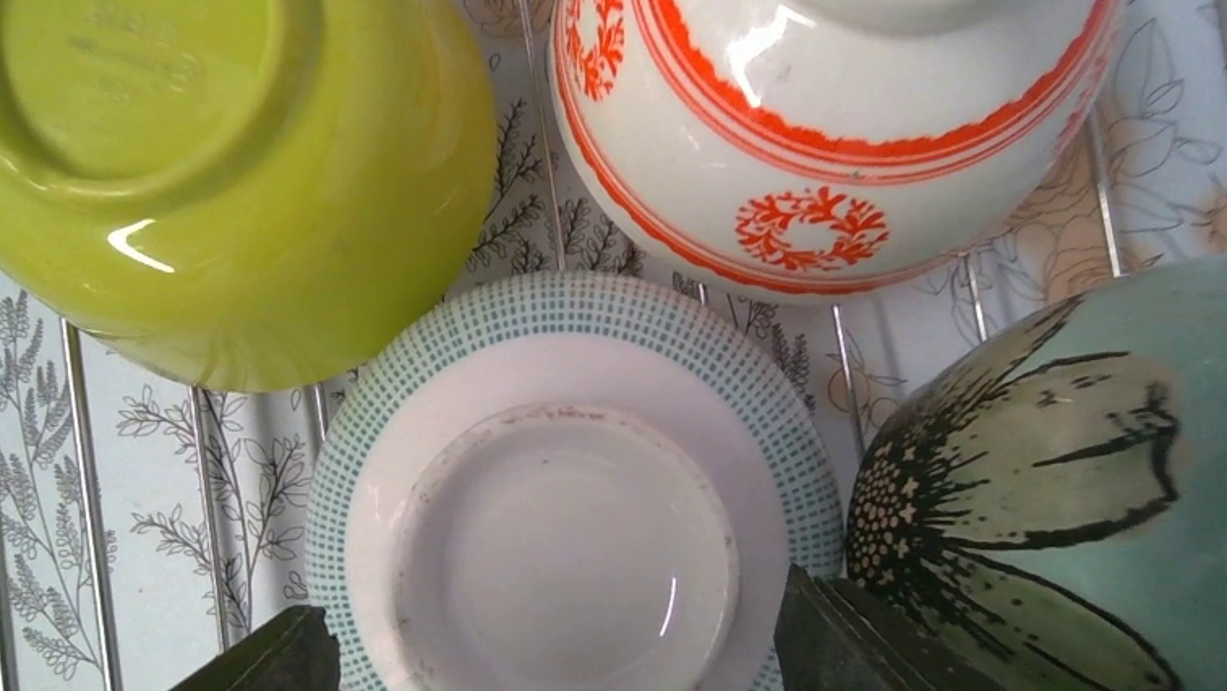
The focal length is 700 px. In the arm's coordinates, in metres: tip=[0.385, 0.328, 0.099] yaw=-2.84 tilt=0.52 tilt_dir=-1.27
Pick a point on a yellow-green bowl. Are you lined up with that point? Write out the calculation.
Yellow-green bowl: pixel (213, 158)
Where the gripper would land: (557, 633)
Offset right in the image ~ -0.054 m
Offset up in the image ~ 0.072 m
Image right, in the arm's axes = (cos(yaw), sin(yaw)) = (cos(-2.84), sin(-2.84)) = (-0.955, -0.297)
Image up, in the arm's axes = (-sin(yaw), cos(yaw)) = (0.297, -0.955)
Move = offset right * image right + offset up * image up = -0.054 * (-0.955, -0.297) + 0.072 * (0.297, -0.955) = (0.073, -0.053) m
Goal = tip + move = (0.385, 0.328) + (0.073, -0.053) = (0.458, 0.275) m
Length of the move = sqrt(0.073**2 + (-0.053)**2) = 0.090 m
Lined up (within 0.02 m)? 0.090 >= 0.02, so no
